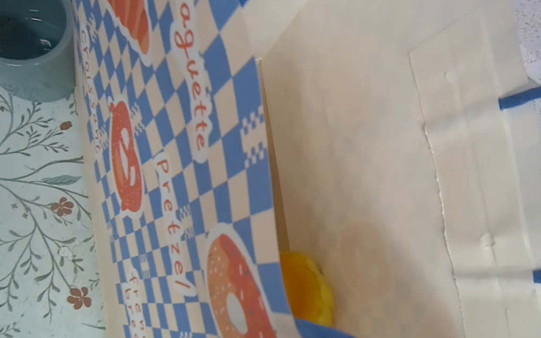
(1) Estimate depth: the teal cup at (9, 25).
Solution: Roughly 0.332 meters
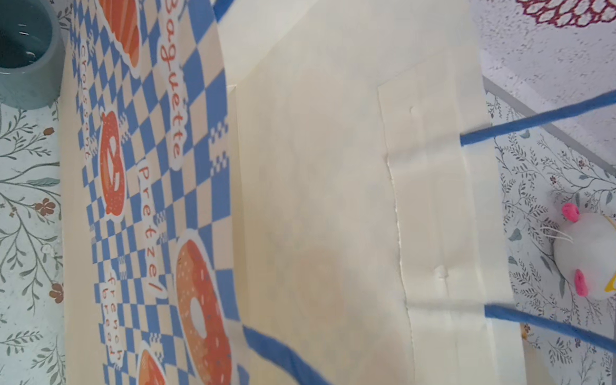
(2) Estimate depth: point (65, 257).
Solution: Roughly 0.276 meters
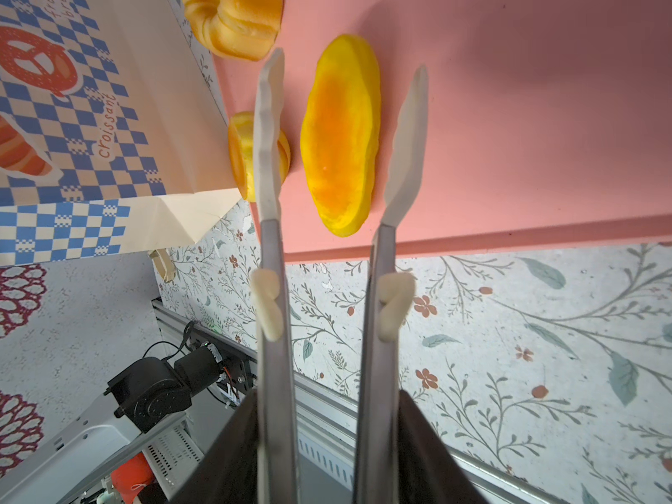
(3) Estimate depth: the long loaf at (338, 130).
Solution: Roughly 0.188 meters
